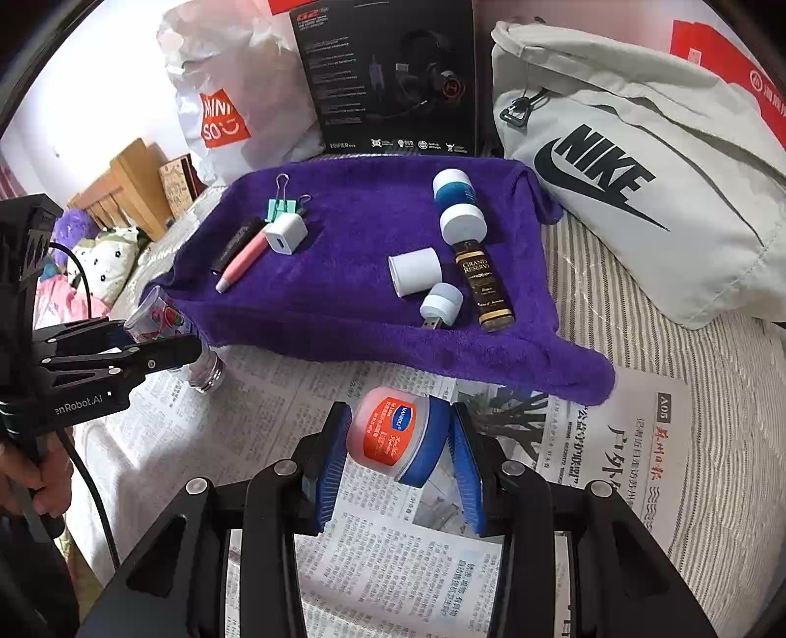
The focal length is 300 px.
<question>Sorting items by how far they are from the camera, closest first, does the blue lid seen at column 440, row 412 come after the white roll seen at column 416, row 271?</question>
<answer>No</answer>
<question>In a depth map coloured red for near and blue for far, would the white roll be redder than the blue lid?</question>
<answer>No</answer>
